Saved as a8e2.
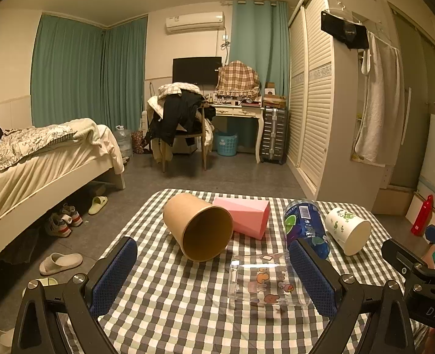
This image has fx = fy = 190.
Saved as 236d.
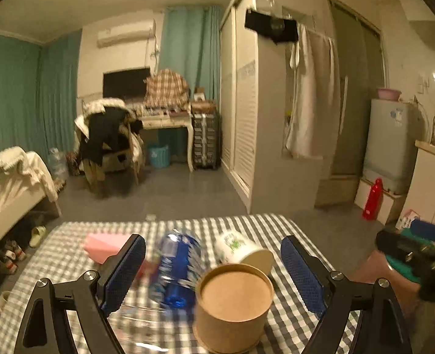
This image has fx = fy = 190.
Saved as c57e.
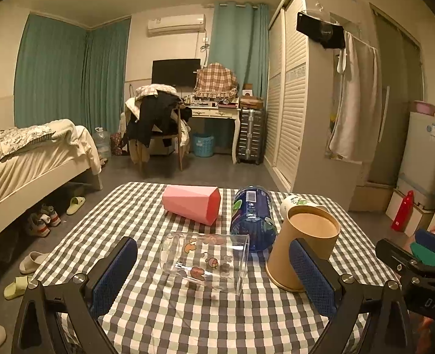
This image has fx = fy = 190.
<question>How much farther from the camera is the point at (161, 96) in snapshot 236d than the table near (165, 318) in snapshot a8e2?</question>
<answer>210.6cm.</answer>
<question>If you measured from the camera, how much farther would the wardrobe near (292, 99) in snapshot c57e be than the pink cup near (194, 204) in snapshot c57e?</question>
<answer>123.6cm.</answer>
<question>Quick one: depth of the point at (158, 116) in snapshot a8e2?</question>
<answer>168.2cm.</answer>
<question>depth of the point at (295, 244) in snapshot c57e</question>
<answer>9.8cm.</answer>
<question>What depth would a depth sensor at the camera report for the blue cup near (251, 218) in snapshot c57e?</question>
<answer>24.9cm.</answer>
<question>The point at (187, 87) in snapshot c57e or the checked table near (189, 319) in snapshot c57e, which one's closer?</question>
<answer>The checked table near (189, 319) in snapshot c57e.</answer>
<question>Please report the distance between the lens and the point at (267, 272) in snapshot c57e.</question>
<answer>22.5cm.</answer>
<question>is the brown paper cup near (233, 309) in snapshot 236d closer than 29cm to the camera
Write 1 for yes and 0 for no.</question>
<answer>1</answer>
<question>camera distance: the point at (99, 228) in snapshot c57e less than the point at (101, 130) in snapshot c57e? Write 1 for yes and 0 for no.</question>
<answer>1</answer>
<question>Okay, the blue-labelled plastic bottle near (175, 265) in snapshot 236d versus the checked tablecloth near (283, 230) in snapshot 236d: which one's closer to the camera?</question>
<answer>The blue-labelled plastic bottle.</answer>
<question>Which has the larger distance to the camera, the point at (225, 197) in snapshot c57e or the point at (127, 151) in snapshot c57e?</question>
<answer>The point at (127, 151) in snapshot c57e.</answer>
